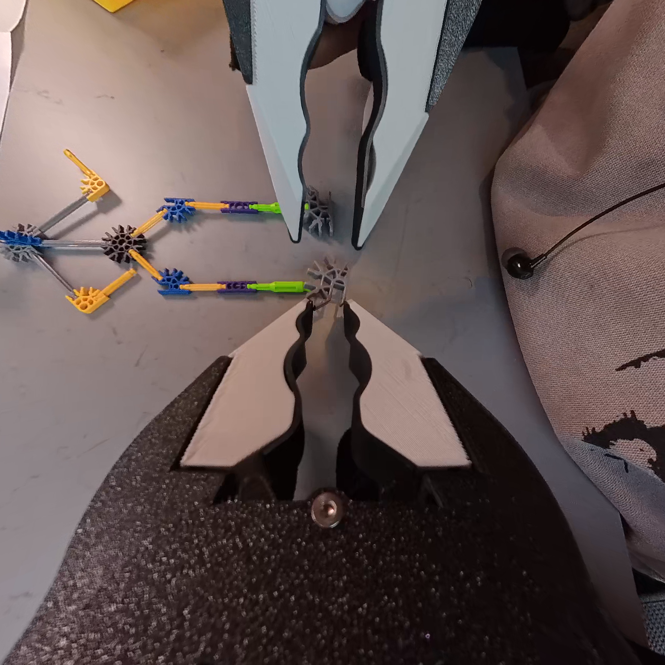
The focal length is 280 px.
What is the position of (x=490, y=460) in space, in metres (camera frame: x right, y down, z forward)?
(0.037, 0.030, 0.065)

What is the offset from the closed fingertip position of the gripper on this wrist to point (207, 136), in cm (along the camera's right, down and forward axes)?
(-8.5, -11.9, 3.7)

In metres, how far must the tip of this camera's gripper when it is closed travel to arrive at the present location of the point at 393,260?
0.058

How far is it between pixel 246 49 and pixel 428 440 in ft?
0.481

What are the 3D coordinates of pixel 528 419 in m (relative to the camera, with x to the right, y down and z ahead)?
(0.115, 0.051, 0.164)

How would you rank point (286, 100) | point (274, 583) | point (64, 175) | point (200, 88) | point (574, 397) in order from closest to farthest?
1. point (274, 583)
2. point (286, 100)
3. point (574, 397)
4. point (64, 175)
5. point (200, 88)

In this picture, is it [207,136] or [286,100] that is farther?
[207,136]

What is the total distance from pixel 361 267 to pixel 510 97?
19.7cm

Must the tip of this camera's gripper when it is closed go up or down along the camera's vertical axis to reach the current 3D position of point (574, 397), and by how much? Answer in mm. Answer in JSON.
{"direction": "down", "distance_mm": 47}

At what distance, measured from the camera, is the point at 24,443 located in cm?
13.7

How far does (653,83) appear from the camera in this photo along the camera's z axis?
121mm

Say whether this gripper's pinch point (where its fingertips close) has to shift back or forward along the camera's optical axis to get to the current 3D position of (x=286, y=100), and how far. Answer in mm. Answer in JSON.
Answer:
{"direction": "back", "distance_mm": 40}

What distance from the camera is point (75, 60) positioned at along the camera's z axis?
0.193 m

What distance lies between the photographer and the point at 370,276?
0.579ft

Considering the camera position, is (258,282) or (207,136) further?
(207,136)

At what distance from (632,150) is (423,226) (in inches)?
3.84

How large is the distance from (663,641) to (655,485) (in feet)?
0.377

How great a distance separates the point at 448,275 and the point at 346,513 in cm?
16.5

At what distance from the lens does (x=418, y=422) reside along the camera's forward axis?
74 millimetres

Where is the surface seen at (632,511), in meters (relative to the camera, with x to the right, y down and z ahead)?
(0.154, 0.091, 0.143)

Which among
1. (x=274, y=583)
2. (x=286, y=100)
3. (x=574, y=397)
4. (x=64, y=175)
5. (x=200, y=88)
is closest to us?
(x=274, y=583)

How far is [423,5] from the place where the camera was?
0.333 feet

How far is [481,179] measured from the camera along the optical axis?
20.2 centimetres

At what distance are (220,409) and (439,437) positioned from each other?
5.8 centimetres

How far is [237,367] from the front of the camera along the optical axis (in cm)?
9.1

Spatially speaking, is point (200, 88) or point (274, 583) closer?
point (274, 583)

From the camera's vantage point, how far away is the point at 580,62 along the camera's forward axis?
6.23 inches
